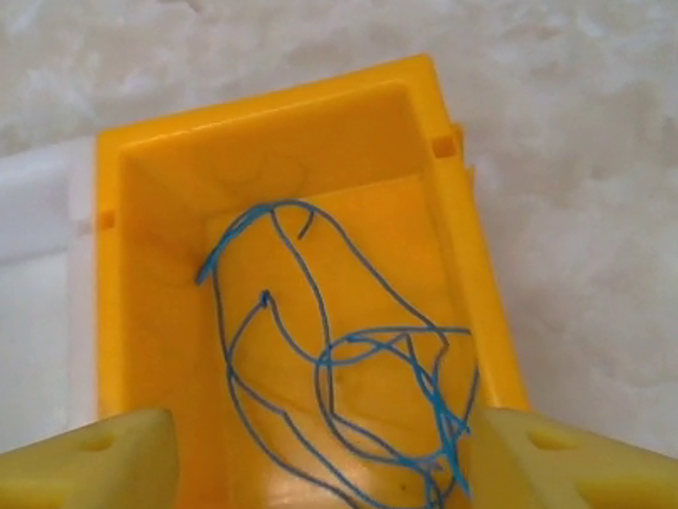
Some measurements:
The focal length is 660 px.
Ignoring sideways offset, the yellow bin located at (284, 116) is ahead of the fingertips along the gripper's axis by 0.141 meters.
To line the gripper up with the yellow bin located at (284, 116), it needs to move 0.012 meters left.
